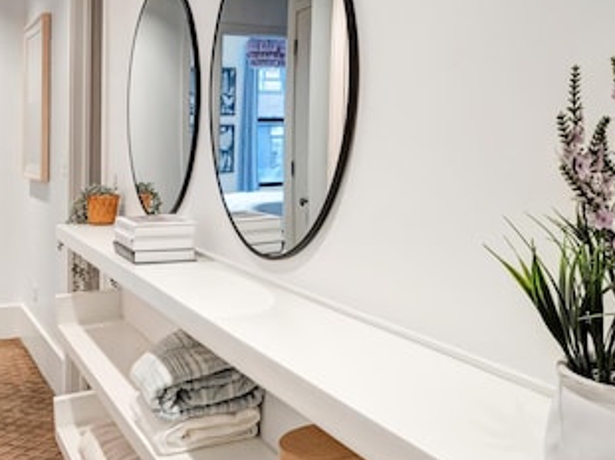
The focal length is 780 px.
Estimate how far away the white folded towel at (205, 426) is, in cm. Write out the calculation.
Edges: (137, 425), (259, 433)
Actual size ≈ 27.1 cm
Size in the image = √((259 − 137)² + (433 − 425)²) = 122 px
Depth = focal length × actual size / size in the image = 780 × 27.1 / 122 = 173.3 cm
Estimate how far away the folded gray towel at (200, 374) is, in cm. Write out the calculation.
Edges: (164, 336), (260, 406)
Actual size ≈ 26.7 cm
Size in the image = √((260 − 164)² + (406 − 336)²) = 119 px
Depth = focal length × actual size / size in the image = 780 × 26.7 / 119 = 175.0 cm
